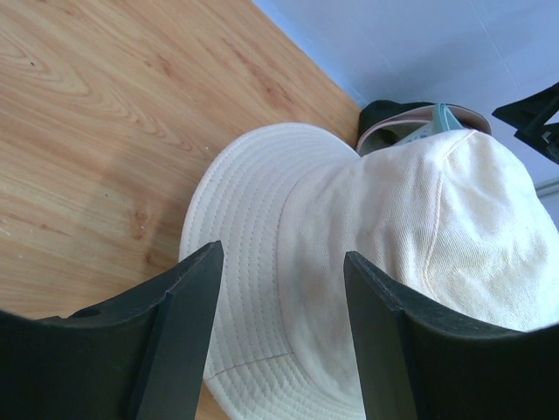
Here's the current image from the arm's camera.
- camera-nearest of the point at x=317, y=164 and the point at x=406, y=243: the point at x=406, y=243
- the point at x=11, y=275 camera range: 216 mm
- farther item, the point at x=189, y=132 vs the point at x=416, y=326: the point at x=189, y=132
- estimated depth of the point at x=190, y=360: 104 mm
- the point at x=194, y=72 observed depth: 391 mm
- 3D dist the point at x=406, y=243 to the point at x=189, y=132: 276 mm
